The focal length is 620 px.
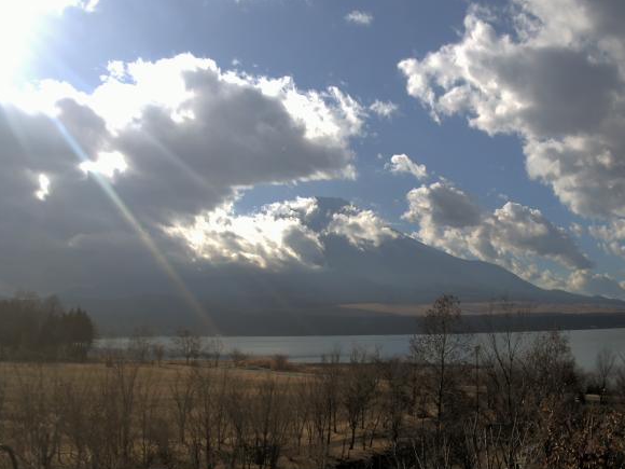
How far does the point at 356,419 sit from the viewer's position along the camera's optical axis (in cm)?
4086

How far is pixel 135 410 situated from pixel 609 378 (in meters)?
58.4

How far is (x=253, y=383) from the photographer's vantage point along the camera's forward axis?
4178 cm

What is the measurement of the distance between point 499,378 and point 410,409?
8637 mm

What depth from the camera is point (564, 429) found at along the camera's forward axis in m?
13.7

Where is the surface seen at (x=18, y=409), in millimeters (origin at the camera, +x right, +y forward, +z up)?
(-10839, 22940, -6455)

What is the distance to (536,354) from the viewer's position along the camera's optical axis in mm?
37828

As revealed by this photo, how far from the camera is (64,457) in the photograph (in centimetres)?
2771

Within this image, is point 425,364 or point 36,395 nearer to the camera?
point 36,395

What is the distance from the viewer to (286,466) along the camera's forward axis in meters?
32.2

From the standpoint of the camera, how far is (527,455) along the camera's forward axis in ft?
37.0

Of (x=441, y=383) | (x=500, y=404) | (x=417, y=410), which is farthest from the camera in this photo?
(x=417, y=410)

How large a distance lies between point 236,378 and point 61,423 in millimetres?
13850

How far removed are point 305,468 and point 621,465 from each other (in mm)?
22556

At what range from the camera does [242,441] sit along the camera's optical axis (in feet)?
100

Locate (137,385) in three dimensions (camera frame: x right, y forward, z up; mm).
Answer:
(-8291, 29343, -7158)

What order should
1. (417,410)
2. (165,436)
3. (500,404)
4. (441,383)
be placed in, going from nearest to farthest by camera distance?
(165,436)
(500,404)
(441,383)
(417,410)

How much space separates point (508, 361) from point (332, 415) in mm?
17717

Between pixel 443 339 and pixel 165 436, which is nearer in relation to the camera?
pixel 165 436

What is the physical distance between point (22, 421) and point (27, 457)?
130 cm

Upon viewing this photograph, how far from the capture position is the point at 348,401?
136 feet

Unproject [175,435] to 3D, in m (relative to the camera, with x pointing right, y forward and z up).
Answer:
(-7.11, 32.02, -10.39)

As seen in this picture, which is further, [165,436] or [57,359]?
[57,359]
